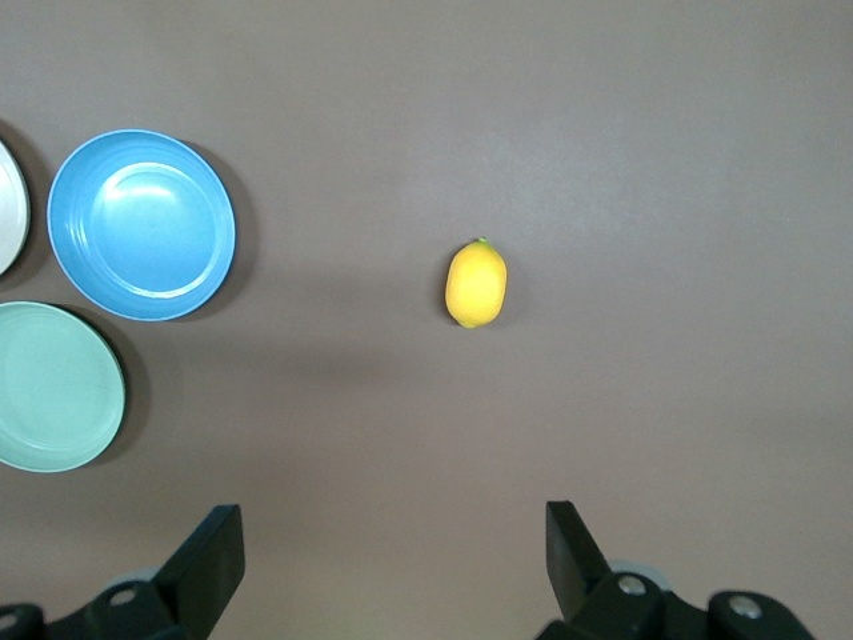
In a selfie-style mirrored version of this photo, is the blue plate located at [140, 214] on the right side? -> yes
Suppose a toy car drives from the blue plate located at [140, 214] straight to the photo's right side. Does it have to cross the middle of the photo? -> yes
